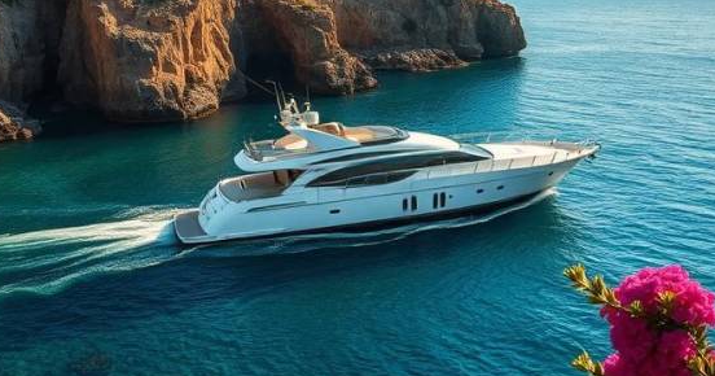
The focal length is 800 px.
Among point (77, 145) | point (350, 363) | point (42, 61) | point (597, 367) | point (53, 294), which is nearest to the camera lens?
point (597, 367)

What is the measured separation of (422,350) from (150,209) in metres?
16.2

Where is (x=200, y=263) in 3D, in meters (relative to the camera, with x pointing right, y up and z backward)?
(-5.76, -2.73, -29.35)

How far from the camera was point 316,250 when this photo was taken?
3078 centimetres

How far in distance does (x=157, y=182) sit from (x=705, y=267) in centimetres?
2442

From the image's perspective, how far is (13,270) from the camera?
91.9 ft

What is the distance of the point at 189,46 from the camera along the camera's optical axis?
183ft

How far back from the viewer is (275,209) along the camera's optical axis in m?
31.3

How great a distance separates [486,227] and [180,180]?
1529cm

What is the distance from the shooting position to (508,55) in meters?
78.2

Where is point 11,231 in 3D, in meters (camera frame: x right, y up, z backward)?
(-13.71, -1.69, -31.62)

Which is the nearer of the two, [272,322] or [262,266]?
[272,322]

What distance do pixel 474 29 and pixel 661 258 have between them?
52474mm

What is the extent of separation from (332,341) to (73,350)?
7397 millimetres

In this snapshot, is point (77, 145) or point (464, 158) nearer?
point (464, 158)

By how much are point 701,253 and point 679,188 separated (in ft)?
24.6

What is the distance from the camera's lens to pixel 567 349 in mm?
22761

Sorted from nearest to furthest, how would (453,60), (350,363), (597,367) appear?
1. (597,367)
2. (350,363)
3. (453,60)

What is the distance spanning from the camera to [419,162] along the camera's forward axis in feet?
107

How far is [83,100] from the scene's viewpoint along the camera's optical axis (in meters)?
55.8

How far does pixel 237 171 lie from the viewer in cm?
4019

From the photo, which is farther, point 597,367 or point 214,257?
point 214,257

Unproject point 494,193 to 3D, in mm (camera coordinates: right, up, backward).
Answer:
(5772, -210, -34116)
